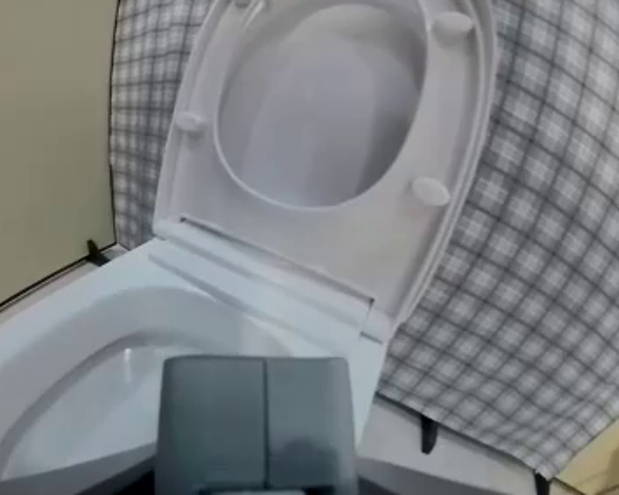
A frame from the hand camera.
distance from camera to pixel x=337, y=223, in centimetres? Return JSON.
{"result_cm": 31.5}
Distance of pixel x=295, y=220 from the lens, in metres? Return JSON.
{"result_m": 0.325}
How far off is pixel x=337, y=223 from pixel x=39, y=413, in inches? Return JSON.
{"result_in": 17.0}
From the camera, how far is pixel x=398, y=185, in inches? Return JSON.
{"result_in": 11.5}
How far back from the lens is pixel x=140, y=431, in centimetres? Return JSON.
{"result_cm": 27.2}
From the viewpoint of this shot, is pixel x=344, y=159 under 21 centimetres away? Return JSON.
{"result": false}
